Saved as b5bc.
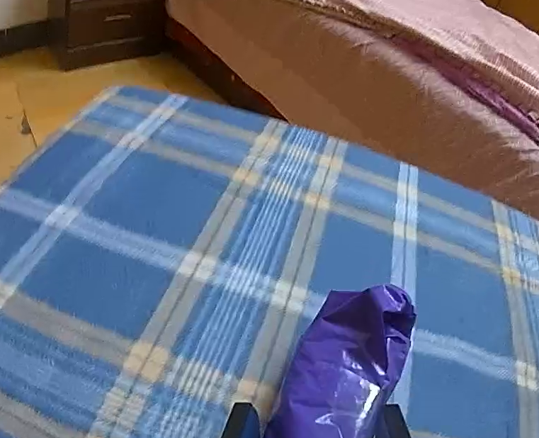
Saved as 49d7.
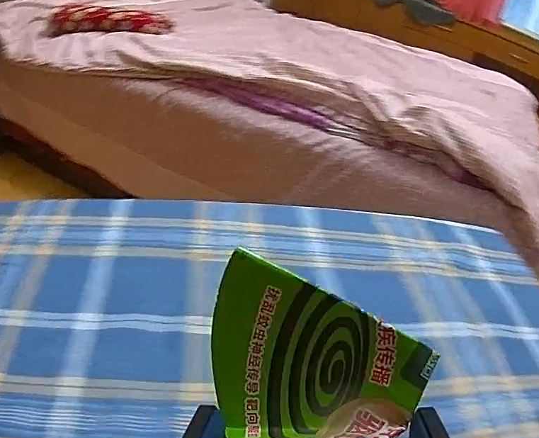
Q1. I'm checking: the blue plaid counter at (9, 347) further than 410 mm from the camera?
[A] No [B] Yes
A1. [A] No

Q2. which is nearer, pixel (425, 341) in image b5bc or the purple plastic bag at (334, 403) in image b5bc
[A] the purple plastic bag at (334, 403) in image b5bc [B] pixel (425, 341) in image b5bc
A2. [A] the purple plastic bag at (334, 403) in image b5bc

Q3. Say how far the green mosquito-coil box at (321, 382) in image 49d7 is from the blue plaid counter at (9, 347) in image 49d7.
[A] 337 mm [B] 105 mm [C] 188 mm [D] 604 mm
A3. [C] 188 mm

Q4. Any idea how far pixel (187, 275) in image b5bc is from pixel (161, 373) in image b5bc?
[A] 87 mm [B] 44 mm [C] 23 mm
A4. [B] 44 mm

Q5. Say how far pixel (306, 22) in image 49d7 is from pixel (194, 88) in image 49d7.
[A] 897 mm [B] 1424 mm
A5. [B] 1424 mm

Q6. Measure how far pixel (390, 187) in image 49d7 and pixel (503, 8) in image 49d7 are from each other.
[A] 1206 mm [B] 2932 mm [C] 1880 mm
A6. [B] 2932 mm

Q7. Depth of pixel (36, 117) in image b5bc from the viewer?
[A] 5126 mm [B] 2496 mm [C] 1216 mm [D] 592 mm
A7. [C] 1216 mm

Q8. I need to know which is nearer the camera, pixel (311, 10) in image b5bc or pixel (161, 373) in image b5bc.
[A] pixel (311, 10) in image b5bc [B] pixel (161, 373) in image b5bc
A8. [B] pixel (161, 373) in image b5bc

